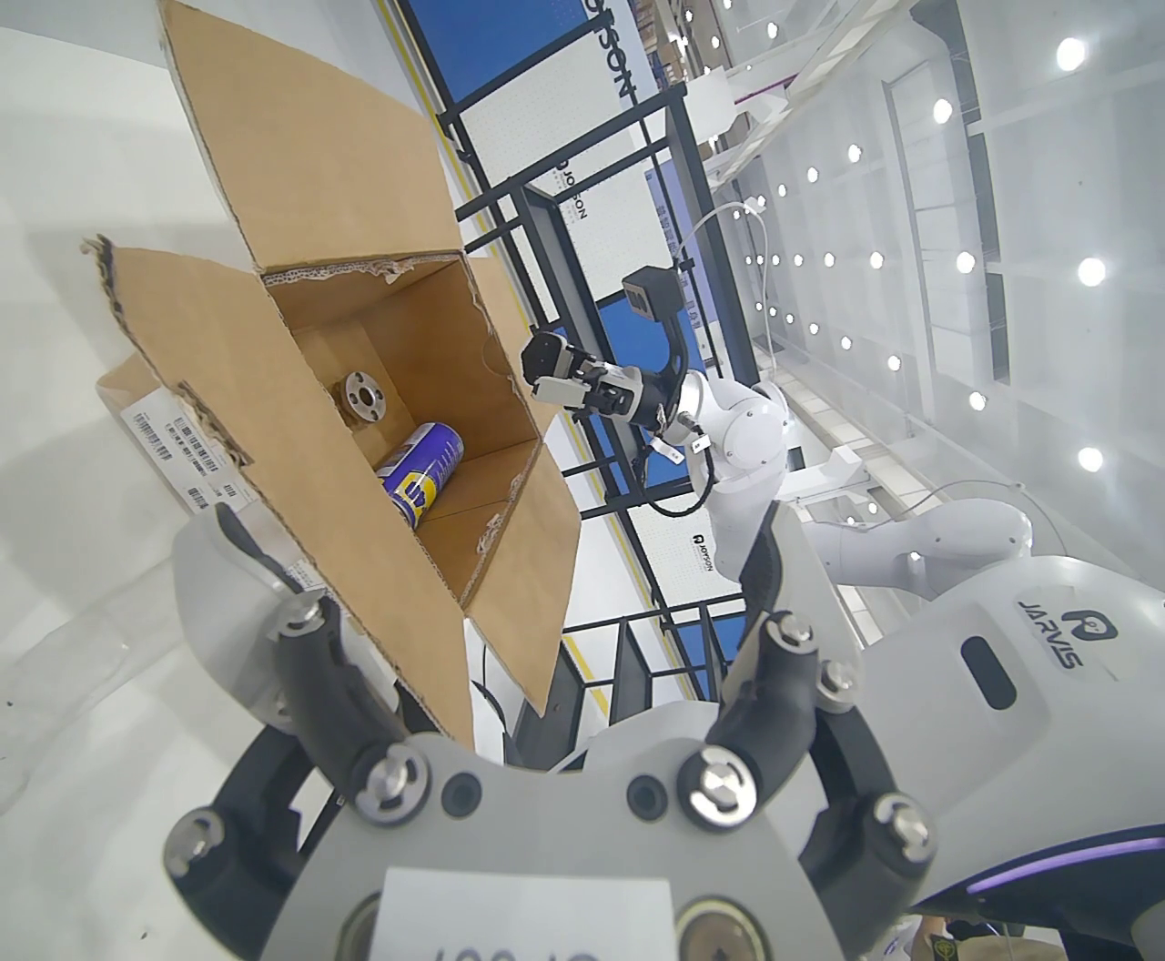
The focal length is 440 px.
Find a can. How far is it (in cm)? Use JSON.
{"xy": [414, 475], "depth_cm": 43.4}
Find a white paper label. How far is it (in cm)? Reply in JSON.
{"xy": [196, 465], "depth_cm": 27.1}
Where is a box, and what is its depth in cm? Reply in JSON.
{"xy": [329, 178], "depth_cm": 26.5}
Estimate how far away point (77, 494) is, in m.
0.24
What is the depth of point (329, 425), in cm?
21.5
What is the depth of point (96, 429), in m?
0.25
